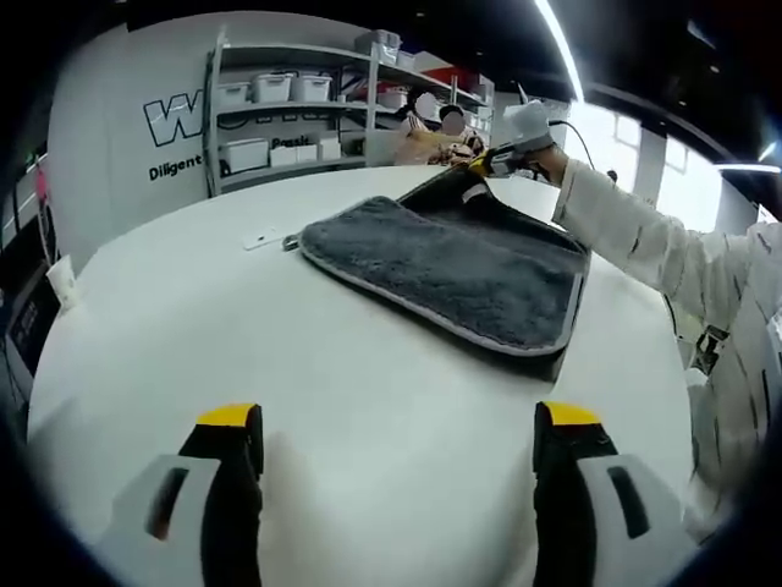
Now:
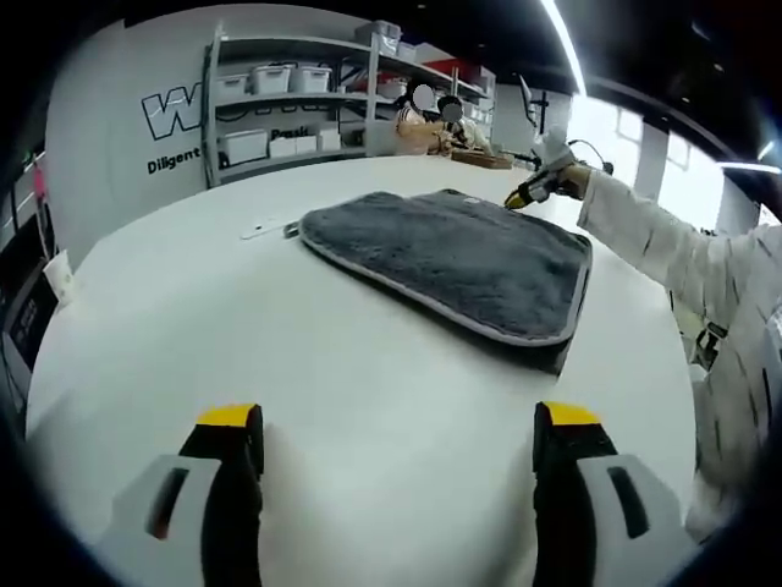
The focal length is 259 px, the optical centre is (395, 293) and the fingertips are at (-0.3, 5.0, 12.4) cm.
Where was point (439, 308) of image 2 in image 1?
[438, 320]
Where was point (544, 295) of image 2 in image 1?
[540, 304]
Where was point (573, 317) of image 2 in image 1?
[568, 325]
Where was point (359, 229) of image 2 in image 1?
[359, 242]
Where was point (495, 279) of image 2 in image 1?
[492, 290]
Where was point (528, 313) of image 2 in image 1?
[524, 323]
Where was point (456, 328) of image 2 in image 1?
[455, 339]
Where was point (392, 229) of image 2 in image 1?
[391, 242]
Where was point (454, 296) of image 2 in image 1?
[453, 308]
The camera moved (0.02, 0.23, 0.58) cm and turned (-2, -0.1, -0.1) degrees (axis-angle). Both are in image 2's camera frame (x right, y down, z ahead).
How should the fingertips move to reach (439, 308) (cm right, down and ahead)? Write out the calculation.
Match in image 1: (438, 320)
Lens distortion: small
With the camera's turn undone = (438, 320) rotated by (2, 0.1, 0.1) degrees = (438, 311)
Shift in y = 311 − 308 = 3 px, too small to triangulate
Depth by eye ≈ 19.2 cm
Right of the camera = (x − centre x) × depth ÷ focal length = (439 − 395) × 19.2 ÷ 259 = 3.3 cm
Down from the camera = (y − centre y) × depth ÷ focal length = (308 − 293) × 19.2 ÷ 259 = 1.1 cm
From the fingertips = (right, down, depth) − fingertips = (3.3, 1.1, 19.2) − (-0.3, 5.0, 12.4) = (3.6, -3.9, 6.8) cm
Between the fingers? no
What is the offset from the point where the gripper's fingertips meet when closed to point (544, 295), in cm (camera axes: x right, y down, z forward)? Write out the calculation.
Match in image 1: (540, 304)
Lens distortion: too large to triangulate
Depth by eye ≈ 20.3 cm
Right of the camera ≈ 13.2 cm
Down from the camera ≈ 0.2 cm
From the fingertips = (right, down, depth) − fingertips = (13.2, 0.2, 20.3) − (-0.3, 5.0, 12.4) = (13.5, -4.8, 7.9) cm
Between the fingers? no
